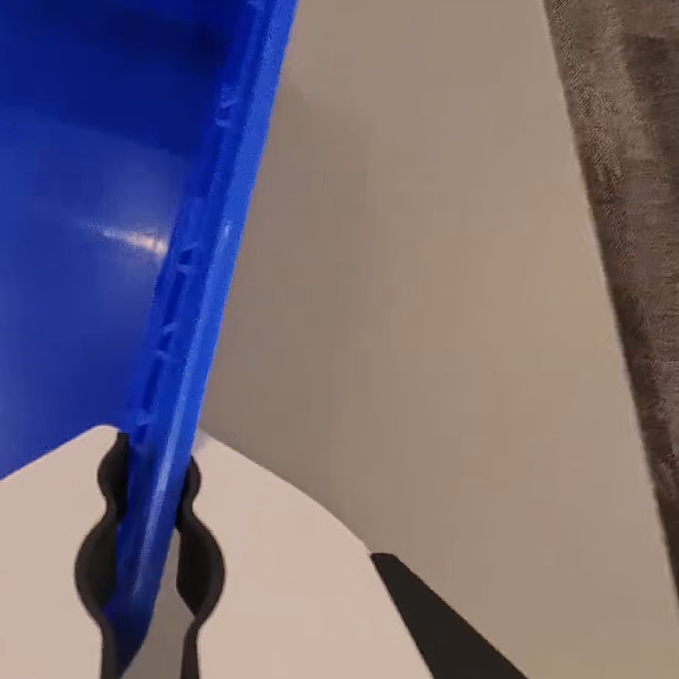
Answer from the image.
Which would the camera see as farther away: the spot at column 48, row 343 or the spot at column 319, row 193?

the spot at column 319, row 193

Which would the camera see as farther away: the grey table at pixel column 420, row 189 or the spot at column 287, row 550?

the grey table at pixel column 420, row 189

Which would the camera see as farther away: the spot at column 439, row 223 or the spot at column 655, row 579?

the spot at column 439, row 223

